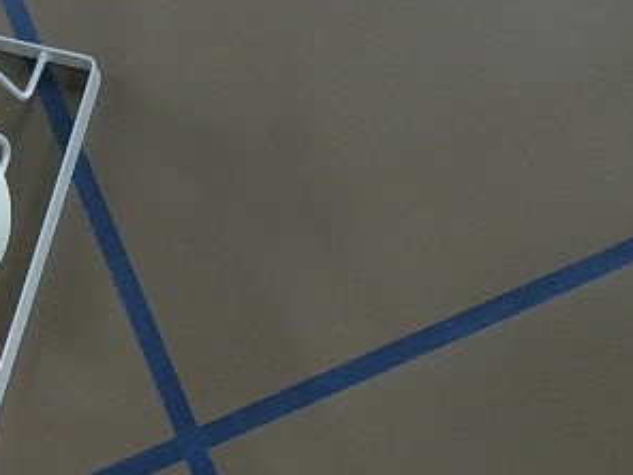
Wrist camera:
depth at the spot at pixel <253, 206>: 440 millimetres.
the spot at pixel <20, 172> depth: 444 millimetres.
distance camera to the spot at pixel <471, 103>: 453 millimetres.
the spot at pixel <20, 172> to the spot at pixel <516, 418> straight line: 241 millimetres.
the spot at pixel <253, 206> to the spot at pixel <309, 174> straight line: 29 millimetres.
